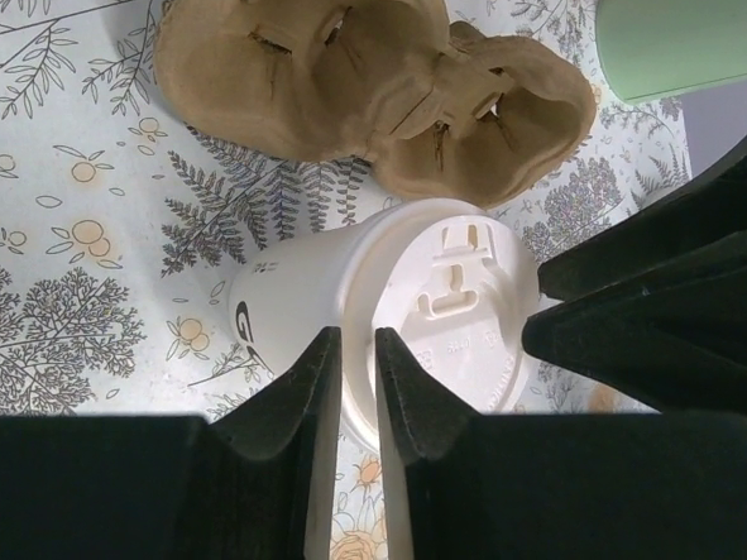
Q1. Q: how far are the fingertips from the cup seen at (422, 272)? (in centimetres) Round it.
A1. 3

